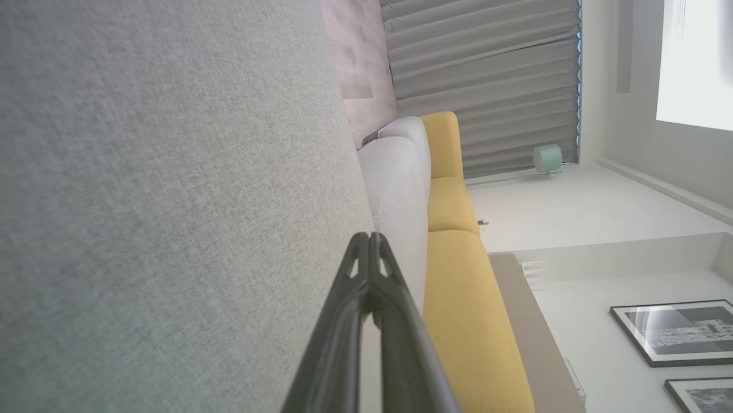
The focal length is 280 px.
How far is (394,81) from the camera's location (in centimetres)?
335.7

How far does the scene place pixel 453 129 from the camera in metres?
2.693

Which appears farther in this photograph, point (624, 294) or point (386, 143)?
point (624, 294)

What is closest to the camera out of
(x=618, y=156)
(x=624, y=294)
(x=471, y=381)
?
(x=471, y=381)

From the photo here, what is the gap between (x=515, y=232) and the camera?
7.021 ft

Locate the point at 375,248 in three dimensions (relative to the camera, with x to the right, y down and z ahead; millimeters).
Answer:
(3, 10, 94)

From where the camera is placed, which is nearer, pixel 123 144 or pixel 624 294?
pixel 123 144

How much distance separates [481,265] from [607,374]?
0.800m

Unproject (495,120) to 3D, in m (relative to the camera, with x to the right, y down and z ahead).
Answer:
(1.547, -1.185, 3.322)

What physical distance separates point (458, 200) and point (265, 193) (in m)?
2.100

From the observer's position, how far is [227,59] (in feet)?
0.536

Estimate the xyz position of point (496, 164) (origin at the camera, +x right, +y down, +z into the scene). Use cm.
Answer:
(165.3, -68.7, 353.0)

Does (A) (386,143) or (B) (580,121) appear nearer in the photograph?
(A) (386,143)

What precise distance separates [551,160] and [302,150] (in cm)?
340.9

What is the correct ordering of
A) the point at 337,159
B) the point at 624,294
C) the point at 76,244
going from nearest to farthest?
the point at 76,244, the point at 337,159, the point at 624,294

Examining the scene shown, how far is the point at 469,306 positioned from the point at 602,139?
128.47 inches

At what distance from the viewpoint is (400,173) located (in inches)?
37.37

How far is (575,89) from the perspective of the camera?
9.965 ft

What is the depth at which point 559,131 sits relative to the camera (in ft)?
10.625

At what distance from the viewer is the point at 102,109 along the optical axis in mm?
101

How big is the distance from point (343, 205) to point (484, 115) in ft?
11.687

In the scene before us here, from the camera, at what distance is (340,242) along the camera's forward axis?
0.922 feet

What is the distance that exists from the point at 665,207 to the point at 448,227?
177.8cm
